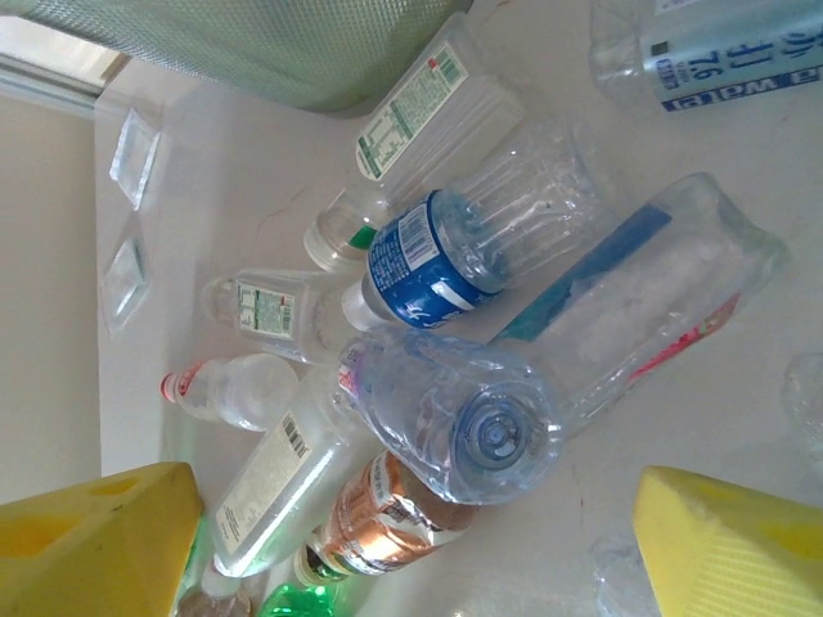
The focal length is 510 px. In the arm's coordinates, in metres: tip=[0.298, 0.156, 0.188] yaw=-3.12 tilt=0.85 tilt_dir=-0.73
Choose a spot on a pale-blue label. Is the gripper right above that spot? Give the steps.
Pale-blue label: at (733, 58)
Going straight down, the gripper lands at: (662, 404)
Gap right in the picture: about 0.038 m
Gap up in the picture: about 0.127 m
Picture right, in the arm's axes = (cos(yaw), sin(yaw)) = (cos(-3.12), sin(-3.12)) = (-1.000, -0.022)
Picture up, in the arm's axes = (-sin(yaw), cos(yaw)) = (0.022, -1.000)
Move = gap right * picture right + gap up * picture up = 0.038 * (-1.000, -0.022) + 0.127 * (0.022, -1.000) = (-0.035, -0.128) m
Target = tip + move = (0.298, 0.156) + (-0.035, -0.128) = (0.263, 0.028) m
Length of the move = sqrt((-0.035)^2 + (-0.128)^2) = 0.133 m
Lined up (within 0.02 m)? 0.133 >= 0.02, so no
